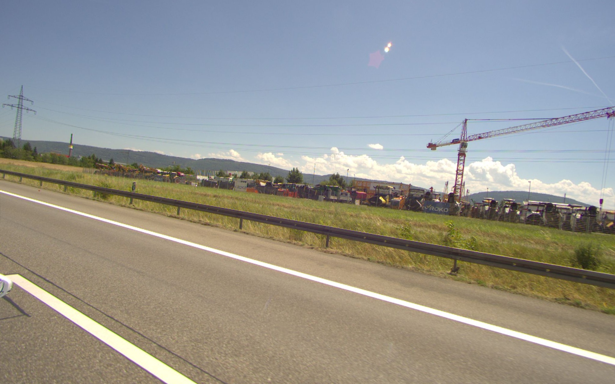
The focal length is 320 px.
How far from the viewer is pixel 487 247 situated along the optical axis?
37.7 ft

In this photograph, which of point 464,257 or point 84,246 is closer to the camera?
point 84,246

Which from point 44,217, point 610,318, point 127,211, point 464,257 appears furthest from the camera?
point 127,211

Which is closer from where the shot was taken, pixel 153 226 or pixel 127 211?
pixel 153 226

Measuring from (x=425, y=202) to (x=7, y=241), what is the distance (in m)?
45.7

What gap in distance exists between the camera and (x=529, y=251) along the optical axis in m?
11.0

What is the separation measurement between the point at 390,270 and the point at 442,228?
351 inches

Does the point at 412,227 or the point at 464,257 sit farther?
the point at 412,227

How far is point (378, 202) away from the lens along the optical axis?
179ft

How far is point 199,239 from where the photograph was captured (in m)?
9.25

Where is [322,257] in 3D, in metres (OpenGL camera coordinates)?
(0.37, -1.53, -8.79)

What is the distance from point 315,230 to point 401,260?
325 centimetres

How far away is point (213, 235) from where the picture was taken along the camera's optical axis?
10.5m

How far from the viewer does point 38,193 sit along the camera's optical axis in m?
18.1

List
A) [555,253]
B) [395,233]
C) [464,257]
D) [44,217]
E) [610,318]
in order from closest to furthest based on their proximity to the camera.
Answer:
[610,318], [464,257], [44,217], [555,253], [395,233]

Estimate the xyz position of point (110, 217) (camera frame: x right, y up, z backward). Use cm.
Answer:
(-720, -59, -1145)

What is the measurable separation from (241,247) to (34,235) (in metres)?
4.59

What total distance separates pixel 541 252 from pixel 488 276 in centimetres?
237

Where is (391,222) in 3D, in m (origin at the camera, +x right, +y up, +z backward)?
(4.42, -1.14, -17.01)

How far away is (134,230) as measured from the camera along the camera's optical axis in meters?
9.17

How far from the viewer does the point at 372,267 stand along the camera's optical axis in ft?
27.5

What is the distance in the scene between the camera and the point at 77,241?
6889mm

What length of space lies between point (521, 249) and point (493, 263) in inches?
166
